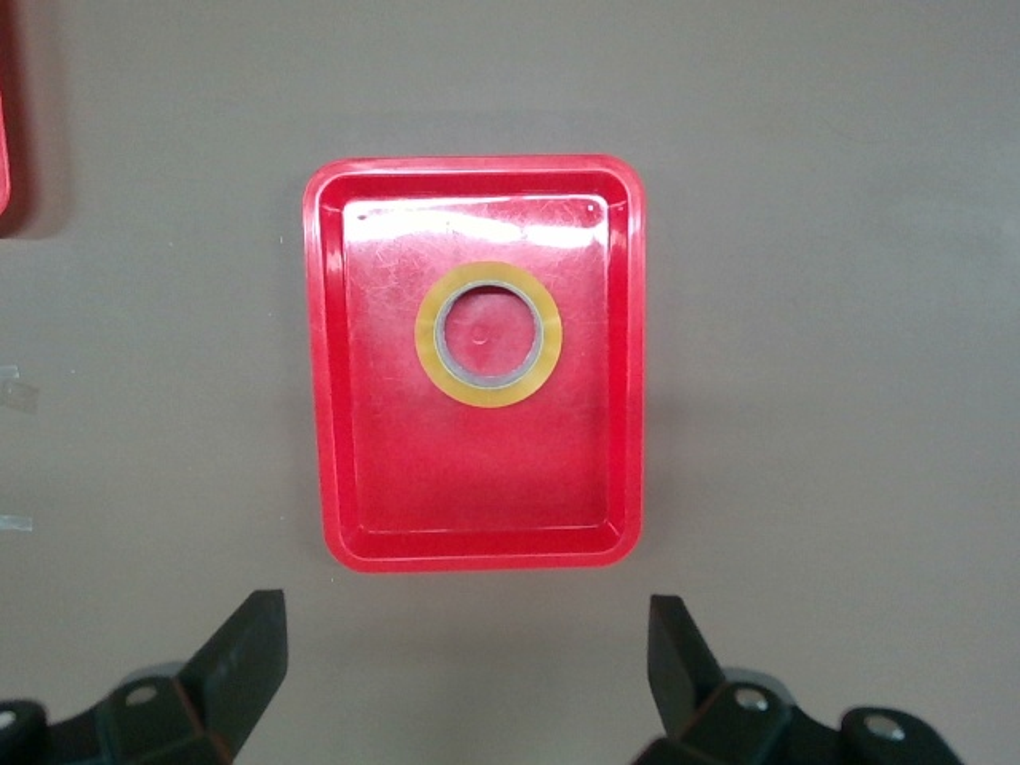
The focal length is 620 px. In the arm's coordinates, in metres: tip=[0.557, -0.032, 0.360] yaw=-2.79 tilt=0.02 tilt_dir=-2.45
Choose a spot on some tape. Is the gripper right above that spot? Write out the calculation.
Tape: pixel (486, 391)
Where the gripper would land: (490, 408)
Gap right in the image ≈ -0.002 m
Gap up in the image ≈ 0.021 m
Image right, in the arm's axes = (cos(yaw), sin(yaw)) = (cos(-2.79), sin(-2.79)) = (-0.939, -0.344)
Image up, in the arm's axes = (-sin(yaw), cos(yaw)) = (0.344, -0.939)
Move = gap right × image right + gap up × image up = -0.002 × (-0.939, -0.344) + 0.021 × (0.344, -0.939) = (0.009, -0.019) m
Goal = tip + move = (0.557, -0.032) + (0.009, -0.019) = (0.566, -0.051) m
Distance to move = √(0.009² + (-0.019)²) = 0.021 m
Lined up (within 0.02 m)? 0.021 ≥ 0.02, so no
